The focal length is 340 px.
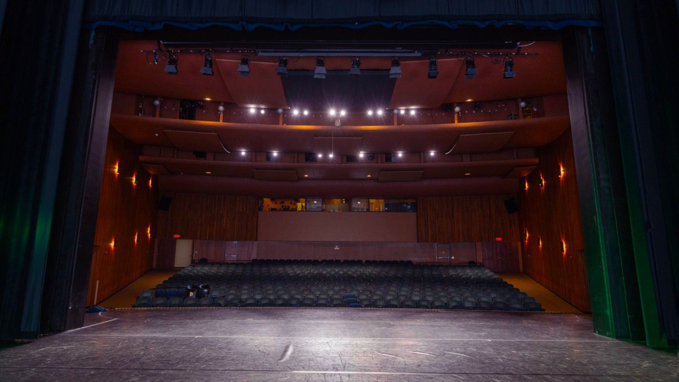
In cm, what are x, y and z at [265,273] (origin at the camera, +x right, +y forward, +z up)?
(-284, 1290, -316)

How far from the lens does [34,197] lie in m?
4.00

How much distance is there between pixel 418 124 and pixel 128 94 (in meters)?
9.34

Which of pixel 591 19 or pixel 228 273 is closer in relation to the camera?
pixel 591 19

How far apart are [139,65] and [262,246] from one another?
1058cm

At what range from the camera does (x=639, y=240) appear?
3898 mm

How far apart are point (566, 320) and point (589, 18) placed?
424 cm

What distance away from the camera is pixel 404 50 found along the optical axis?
5.87m

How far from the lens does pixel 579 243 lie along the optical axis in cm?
969

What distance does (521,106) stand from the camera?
1071cm

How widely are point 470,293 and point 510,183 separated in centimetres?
760

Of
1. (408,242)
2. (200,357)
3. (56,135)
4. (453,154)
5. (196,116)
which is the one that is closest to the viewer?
(200,357)

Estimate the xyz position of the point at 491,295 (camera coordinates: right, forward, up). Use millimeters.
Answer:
(4060, 8984, -2809)

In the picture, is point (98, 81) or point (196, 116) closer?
point (98, 81)

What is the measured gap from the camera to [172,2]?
4566mm

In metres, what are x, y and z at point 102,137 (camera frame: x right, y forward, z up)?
(-3.35, 4.73, 0.76)

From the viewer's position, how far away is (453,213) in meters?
16.9

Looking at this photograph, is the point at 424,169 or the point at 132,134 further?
the point at 424,169

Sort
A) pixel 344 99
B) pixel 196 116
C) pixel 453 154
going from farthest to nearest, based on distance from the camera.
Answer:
pixel 453 154, pixel 196 116, pixel 344 99

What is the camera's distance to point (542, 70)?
28.4ft

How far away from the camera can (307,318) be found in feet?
15.7

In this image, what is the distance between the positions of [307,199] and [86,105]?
44.3 ft

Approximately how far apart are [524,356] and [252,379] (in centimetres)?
238
